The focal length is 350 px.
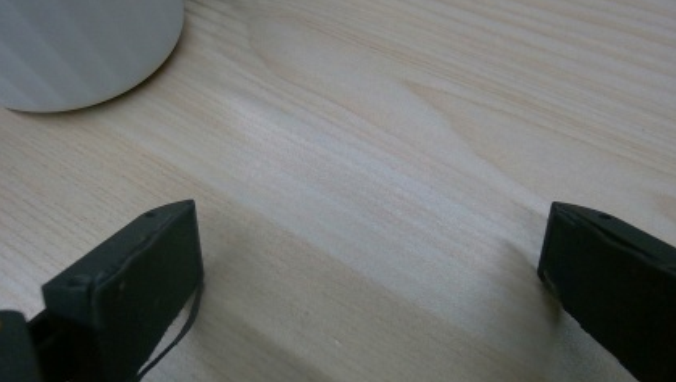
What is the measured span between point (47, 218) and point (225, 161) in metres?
0.054

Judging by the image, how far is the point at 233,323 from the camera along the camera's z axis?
9.1cm

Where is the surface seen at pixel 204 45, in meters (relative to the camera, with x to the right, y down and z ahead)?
(-0.053, -0.058, 0.138)

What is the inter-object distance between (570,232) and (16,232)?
0.480 feet

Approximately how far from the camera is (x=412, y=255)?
9.9 cm

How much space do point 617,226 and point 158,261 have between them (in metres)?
0.088

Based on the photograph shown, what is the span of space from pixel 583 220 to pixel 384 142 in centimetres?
6.1

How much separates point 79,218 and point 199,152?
0.130ft

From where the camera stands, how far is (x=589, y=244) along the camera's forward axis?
6.9 centimetres

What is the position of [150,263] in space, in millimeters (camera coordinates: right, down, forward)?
(-34, 13, 63)

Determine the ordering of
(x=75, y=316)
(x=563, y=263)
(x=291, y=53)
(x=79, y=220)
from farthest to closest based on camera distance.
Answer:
(x=291, y=53) > (x=79, y=220) > (x=563, y=263) > (x=75, y=316)

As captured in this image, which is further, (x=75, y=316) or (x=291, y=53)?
(x=291, y=53)

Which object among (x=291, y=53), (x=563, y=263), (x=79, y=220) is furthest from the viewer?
(x=291, y=53)

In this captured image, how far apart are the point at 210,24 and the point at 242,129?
0.058 meters

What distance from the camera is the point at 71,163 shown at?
11.3cm

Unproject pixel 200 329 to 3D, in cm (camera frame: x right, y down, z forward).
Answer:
(-3.5, 3.6, 9.0)

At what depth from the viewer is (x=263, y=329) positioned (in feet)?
0.296

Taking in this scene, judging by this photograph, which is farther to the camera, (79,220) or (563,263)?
(79,220)

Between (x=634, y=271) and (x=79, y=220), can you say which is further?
(x=79, y=220)

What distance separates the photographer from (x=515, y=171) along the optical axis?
0.366 feet

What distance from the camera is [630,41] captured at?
0.458 ft

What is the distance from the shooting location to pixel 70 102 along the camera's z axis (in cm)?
11.4

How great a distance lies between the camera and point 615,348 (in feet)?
0.214
